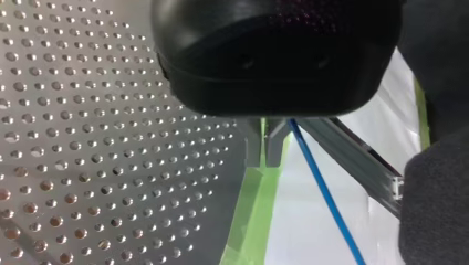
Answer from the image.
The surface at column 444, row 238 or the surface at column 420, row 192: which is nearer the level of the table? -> surface at column 420, row 192
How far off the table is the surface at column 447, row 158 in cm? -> 8.0
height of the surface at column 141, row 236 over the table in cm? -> 0.0
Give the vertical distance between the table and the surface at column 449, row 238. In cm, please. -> 7.0
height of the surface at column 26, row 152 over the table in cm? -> 0.0
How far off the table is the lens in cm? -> 27.9
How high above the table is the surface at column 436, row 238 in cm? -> 5.6
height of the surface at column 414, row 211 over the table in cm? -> 2.7
